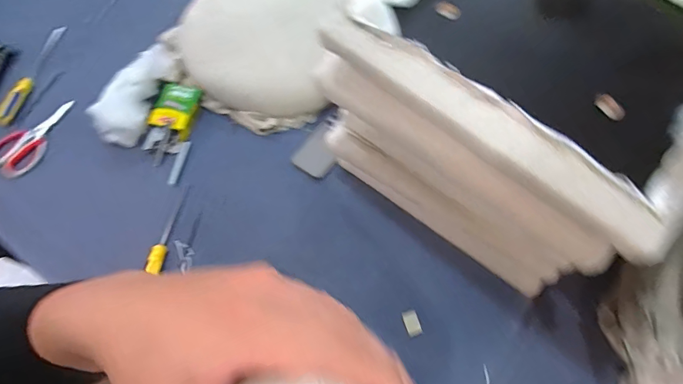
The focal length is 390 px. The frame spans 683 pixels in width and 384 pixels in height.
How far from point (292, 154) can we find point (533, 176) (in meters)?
0.517

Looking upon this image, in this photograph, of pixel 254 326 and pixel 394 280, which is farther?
pixel 394 280

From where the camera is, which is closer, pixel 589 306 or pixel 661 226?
pixel 661 226

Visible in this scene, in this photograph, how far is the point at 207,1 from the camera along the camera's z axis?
0.982m

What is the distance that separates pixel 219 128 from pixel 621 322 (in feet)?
2.849

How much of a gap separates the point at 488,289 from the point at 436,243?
0.390 ft

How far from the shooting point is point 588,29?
46.0 centimetres

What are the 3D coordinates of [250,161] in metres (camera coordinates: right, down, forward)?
(-0.194, -0.064, 0.836)

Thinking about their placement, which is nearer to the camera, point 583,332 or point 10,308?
point 10,308

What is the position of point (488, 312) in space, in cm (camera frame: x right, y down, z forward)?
(25.5, 21.0, 68.5)

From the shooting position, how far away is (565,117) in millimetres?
469

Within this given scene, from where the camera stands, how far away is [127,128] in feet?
2.713

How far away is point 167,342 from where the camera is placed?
185mm

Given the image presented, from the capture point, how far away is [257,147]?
2.778 ft

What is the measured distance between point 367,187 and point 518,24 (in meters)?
0.399

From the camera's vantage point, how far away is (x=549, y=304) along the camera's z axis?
0.723m

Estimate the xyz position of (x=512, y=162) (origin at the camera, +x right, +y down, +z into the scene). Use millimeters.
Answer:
(182, -32, 420)

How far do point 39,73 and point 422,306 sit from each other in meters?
0.998

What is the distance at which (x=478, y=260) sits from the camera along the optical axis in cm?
70.7

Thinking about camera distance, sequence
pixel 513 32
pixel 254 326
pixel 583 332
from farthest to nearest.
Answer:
pixel 583 332 > pixel 513 32 > pixel 254 326

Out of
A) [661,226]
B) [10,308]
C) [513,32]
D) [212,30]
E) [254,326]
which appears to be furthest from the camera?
[212,30]

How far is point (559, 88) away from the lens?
47.2 centimetres

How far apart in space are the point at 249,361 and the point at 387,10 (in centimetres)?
43.7
